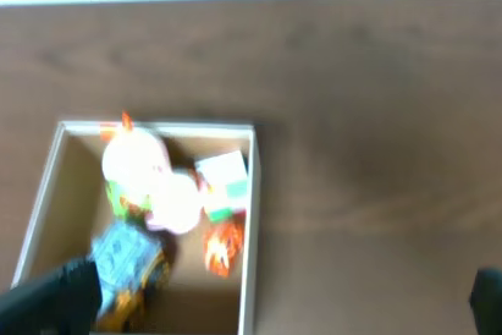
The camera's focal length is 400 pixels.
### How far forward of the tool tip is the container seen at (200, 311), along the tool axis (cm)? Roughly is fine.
22 centimetres

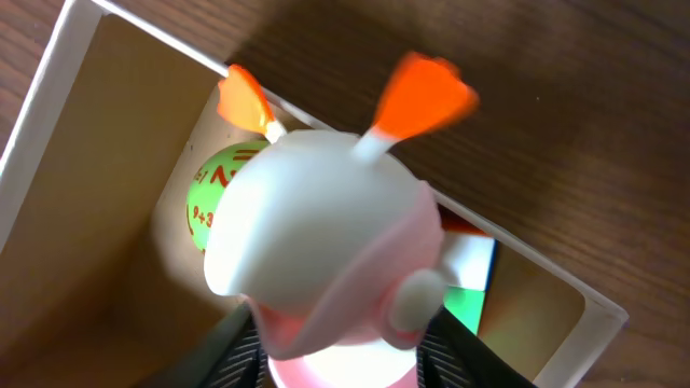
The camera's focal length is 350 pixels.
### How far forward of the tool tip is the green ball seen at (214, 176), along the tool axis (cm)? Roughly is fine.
6 centimetres

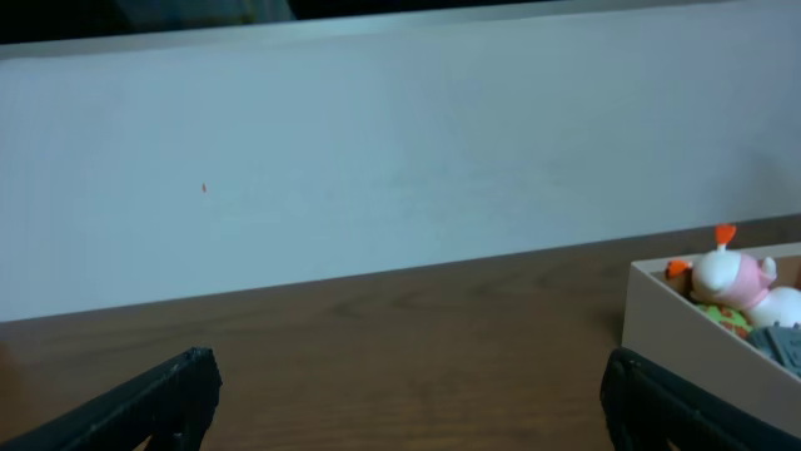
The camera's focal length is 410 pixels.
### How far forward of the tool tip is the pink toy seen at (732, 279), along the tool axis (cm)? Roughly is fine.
23 centimetres

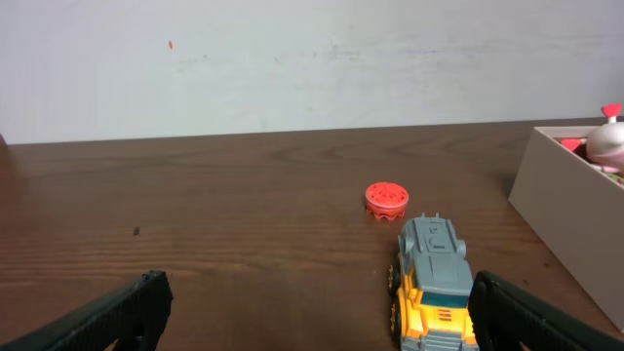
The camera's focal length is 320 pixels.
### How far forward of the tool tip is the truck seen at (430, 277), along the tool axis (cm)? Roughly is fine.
10 centimetres

